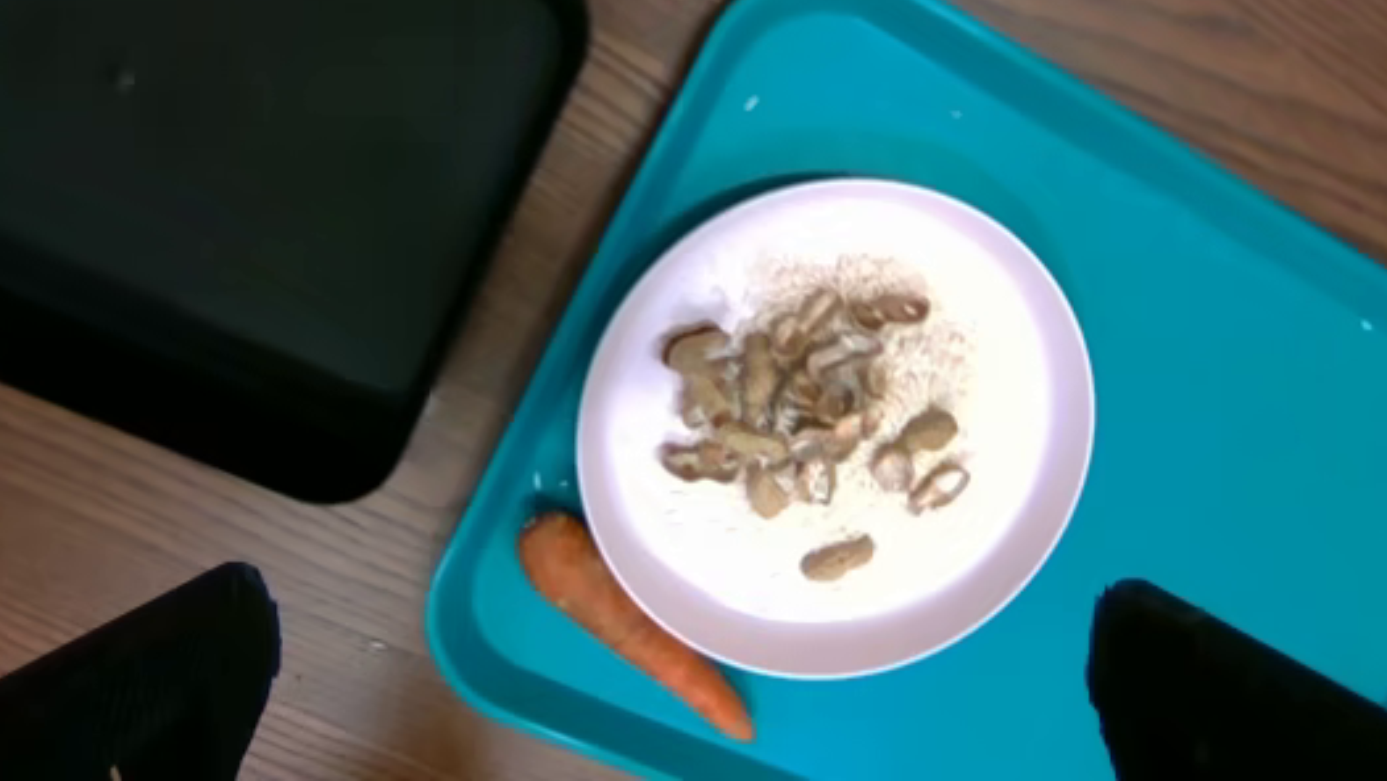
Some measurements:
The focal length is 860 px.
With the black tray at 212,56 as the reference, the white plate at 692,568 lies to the right in the picture.
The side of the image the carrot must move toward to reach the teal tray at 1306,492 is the right.
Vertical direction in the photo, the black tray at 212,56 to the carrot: down.
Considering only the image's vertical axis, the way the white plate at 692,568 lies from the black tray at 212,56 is down.
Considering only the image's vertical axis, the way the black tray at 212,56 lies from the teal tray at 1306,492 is up.
